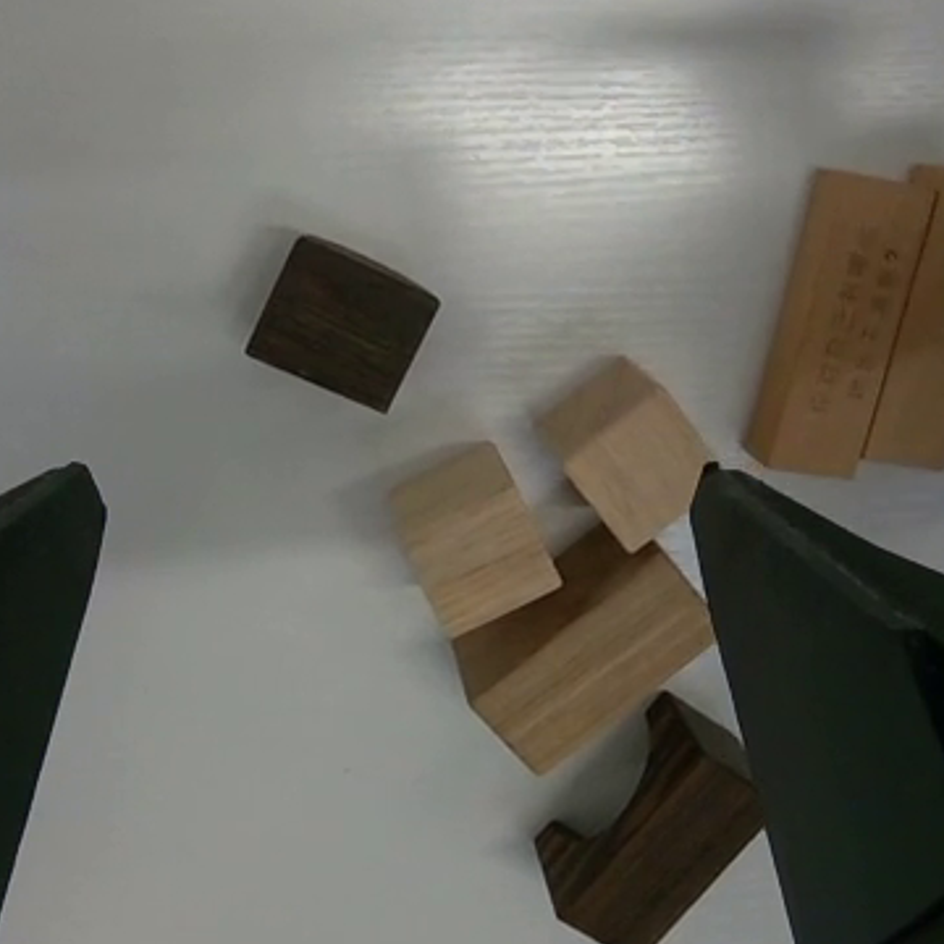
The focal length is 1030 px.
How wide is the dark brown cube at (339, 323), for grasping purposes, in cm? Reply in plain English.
To fit around the dark brown cube at (339, 323), the fingers should spread 3.5 centimeters.
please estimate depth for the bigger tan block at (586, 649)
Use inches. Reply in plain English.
From the lens, the bigger tan block at (586, 649) is about 9.6 inches away.
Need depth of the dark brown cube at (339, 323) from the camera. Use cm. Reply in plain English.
The camera is separated from the dark brown cube at (339, 323) by 23.0 centimeters.
